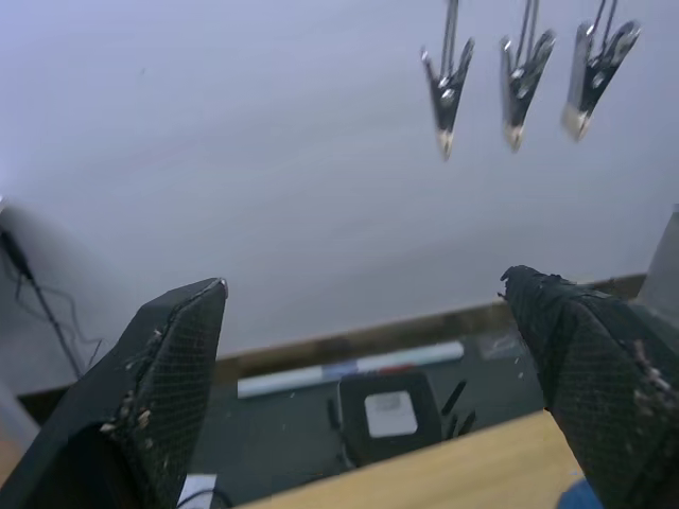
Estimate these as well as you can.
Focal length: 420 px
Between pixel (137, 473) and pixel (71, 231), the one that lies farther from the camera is pixel (71, 231).
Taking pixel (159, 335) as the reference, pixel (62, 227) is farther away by 741mm.
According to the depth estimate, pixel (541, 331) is 88mm from the camera.
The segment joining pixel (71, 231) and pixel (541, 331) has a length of 927mm.
